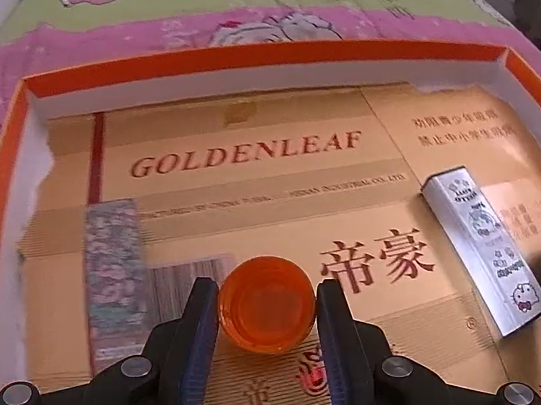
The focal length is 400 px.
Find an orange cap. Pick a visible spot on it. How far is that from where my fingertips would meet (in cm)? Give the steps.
Where the fingertips would meet: pixel (269, 291), depth ≈ 13.1 cm
Orange cap: pixel (269, 297), depth ≈ 11.8 cm
Ahead = object depth − fingertip depth = 11.8 − 13.1 = -1.3 cm
Right of the fingertips ≈ 0.0 cm
Down from the fingertips ≈ -0.2 cm
Distance = √(ahead² + right² + down²) = √((-1.3)² + 0.0² + (-0.2)²) = 1.3 cm
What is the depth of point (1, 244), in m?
0.131
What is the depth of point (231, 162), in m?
0.185
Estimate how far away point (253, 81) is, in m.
0.210
